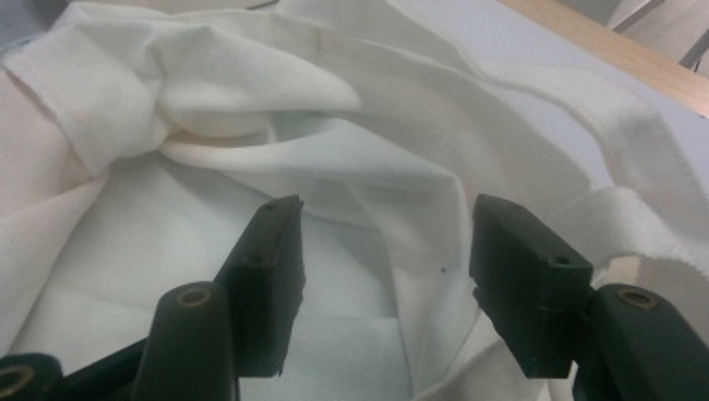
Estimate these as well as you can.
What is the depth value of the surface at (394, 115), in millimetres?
180 mm
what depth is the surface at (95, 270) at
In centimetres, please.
17.0 cm
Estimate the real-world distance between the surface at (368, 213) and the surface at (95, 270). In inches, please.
4.7 in
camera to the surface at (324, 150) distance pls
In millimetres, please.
162 mm
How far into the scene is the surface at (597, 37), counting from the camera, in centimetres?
37.9 cm
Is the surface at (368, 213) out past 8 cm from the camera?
Yes
